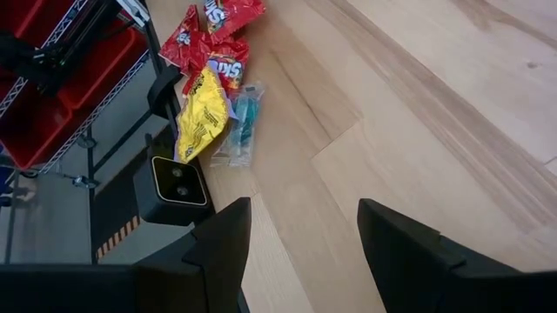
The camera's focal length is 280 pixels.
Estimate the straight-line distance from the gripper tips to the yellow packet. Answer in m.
~0.161m.
